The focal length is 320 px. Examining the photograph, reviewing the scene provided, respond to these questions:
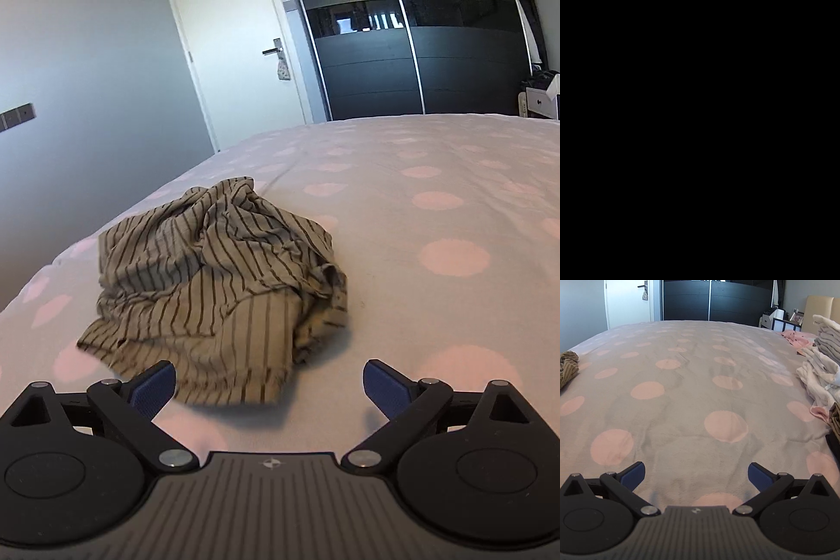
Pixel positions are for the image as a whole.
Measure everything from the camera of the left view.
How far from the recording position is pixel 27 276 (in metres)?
1.064

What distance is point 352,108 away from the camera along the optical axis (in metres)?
1.962

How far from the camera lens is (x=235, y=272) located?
0.254 meters

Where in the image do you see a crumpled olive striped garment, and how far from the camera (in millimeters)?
(218, 293), 248 millimeters

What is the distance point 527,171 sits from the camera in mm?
425

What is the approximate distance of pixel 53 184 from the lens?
115.4 centimetres

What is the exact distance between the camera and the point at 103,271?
0.317 metres

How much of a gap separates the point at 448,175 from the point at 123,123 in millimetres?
1703

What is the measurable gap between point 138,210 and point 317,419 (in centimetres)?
65.3

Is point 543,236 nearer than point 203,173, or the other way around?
point 543,236

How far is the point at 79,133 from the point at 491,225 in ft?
5.519

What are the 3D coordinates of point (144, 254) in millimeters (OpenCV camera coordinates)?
(-131, -25, 295)

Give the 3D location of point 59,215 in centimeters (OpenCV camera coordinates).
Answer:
(-99.9, -30.1, 120.4)

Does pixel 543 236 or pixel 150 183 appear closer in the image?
pixel 543 236

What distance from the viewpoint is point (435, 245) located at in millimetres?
285

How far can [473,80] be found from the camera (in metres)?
1.546

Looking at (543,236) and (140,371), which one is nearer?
(140,371)

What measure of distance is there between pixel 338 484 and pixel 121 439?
5.2 cm
